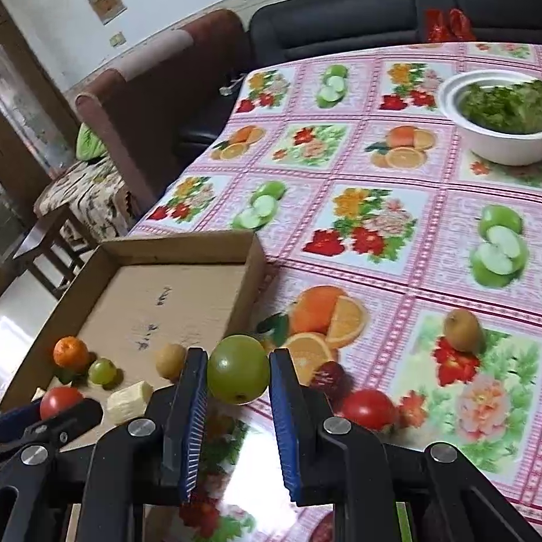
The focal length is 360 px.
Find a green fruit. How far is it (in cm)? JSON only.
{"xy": [239, 368], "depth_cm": 11.1}
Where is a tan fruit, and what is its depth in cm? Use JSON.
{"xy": [462, 331], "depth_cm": 18.2}
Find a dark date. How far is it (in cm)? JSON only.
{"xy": [328, 376], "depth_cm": 20.8}
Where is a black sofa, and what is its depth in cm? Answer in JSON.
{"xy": [429, 13], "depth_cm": 89.0}
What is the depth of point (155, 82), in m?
1.316
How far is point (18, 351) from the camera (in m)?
1.993
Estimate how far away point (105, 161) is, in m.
2.238
